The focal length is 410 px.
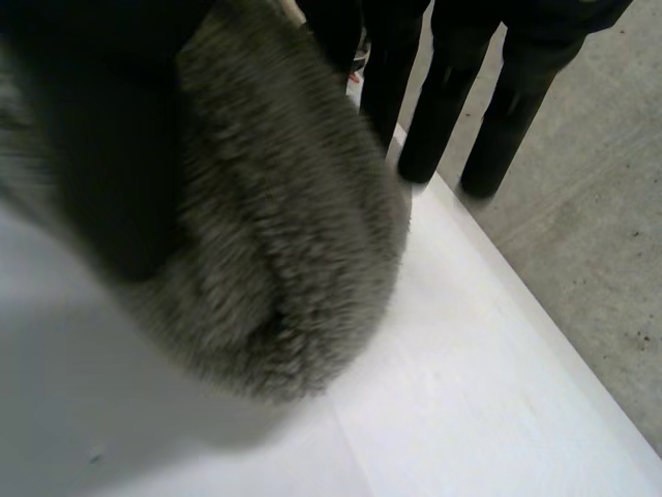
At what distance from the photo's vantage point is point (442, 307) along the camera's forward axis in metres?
0.275

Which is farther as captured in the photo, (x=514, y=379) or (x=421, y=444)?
(x=514, y=379)

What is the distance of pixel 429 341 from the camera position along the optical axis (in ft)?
0.742

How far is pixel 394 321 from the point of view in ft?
0.695

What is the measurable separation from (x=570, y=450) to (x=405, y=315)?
0.536 ft

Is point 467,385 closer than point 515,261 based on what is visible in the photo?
Yes

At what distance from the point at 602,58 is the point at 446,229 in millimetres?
390

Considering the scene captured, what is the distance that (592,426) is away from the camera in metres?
0.352

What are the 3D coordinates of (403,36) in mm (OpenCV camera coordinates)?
(25, -67, 131)

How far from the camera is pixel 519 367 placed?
0.311 meters

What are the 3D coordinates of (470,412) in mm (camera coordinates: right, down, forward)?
(73, 85, 206)

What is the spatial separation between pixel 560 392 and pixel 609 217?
323 mm

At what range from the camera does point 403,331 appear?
0.696 ft

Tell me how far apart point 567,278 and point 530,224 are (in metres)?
0.094

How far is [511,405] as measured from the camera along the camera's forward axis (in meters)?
0.250

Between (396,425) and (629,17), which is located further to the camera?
(629,17)

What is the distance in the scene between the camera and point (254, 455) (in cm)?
11.1
